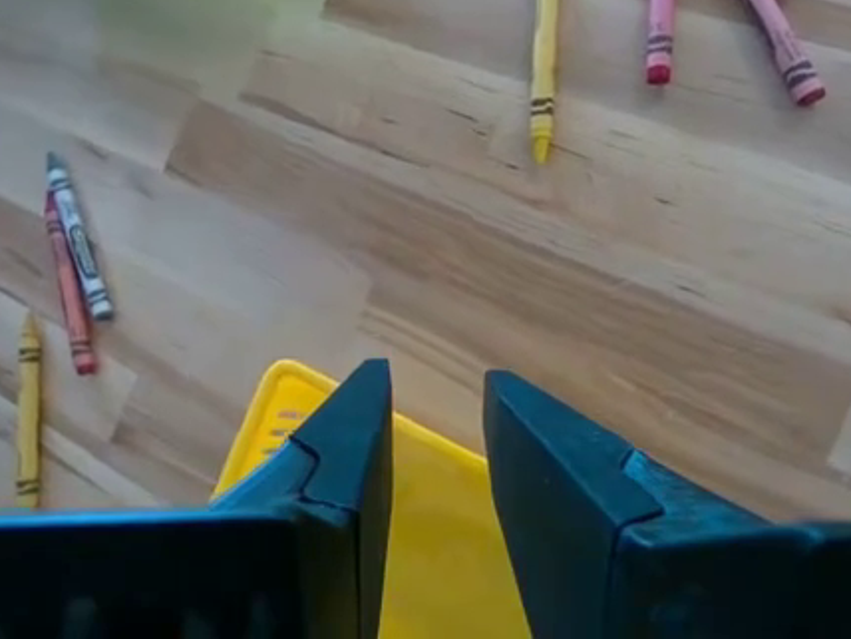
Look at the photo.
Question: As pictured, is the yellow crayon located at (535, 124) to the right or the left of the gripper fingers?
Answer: right

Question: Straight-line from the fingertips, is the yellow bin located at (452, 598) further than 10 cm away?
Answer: yes

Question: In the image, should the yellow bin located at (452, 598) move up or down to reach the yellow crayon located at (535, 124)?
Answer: up

